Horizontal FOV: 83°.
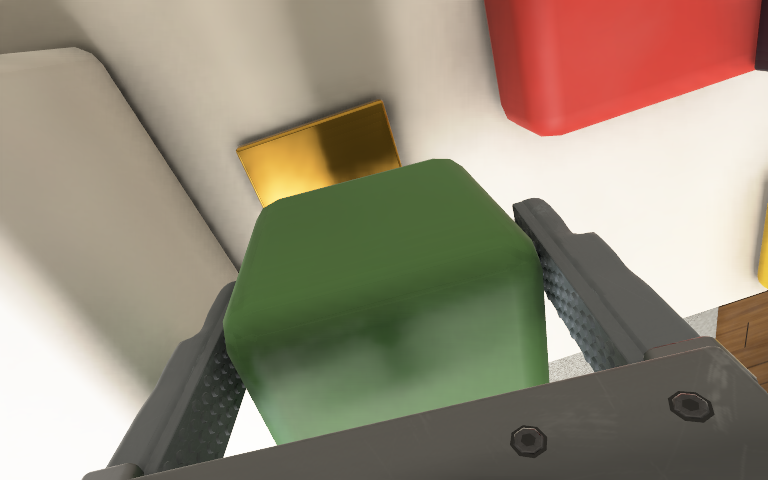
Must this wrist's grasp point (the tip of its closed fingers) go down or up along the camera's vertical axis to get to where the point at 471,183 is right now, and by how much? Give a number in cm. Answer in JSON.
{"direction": "up", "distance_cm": 2.8}

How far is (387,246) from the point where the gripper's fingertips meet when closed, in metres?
0.035

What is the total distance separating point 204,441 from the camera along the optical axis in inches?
4.19

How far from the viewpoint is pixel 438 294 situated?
0.356 ft

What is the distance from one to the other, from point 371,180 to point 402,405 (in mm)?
84

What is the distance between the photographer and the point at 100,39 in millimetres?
221

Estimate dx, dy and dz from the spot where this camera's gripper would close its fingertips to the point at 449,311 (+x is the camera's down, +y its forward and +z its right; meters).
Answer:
(0.009, -0.044, 0.017)

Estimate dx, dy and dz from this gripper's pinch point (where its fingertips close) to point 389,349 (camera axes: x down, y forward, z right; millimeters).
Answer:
(20, -41, 2)

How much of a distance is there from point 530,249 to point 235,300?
79mm

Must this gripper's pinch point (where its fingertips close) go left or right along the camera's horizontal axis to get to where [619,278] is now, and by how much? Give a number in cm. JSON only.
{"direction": "right", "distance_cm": 5.3}

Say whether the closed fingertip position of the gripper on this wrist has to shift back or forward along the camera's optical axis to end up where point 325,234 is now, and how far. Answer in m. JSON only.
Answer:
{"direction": "back", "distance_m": 0.019}

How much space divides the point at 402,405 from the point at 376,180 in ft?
0.273

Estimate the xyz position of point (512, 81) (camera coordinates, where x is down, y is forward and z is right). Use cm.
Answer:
(-8.2, 22.3, 6.7)

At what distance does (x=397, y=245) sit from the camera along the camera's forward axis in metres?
0.119

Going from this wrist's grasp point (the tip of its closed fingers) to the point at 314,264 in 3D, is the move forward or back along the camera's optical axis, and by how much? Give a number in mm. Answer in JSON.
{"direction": "back", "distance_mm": 34}

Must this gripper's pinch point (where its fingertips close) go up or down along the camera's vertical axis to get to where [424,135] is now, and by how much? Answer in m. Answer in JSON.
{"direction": "up", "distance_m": 0.074}

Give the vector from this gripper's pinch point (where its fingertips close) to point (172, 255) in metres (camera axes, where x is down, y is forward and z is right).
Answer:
(-0.001, 0.057, -0.103)

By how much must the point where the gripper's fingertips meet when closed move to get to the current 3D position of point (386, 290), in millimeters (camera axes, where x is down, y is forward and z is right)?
(4, -45, 1)

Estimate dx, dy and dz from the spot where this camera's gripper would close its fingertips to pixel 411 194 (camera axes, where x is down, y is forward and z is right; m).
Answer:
(-0.024, -0.007, 0.010)

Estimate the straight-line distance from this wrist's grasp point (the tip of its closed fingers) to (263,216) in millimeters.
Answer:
50
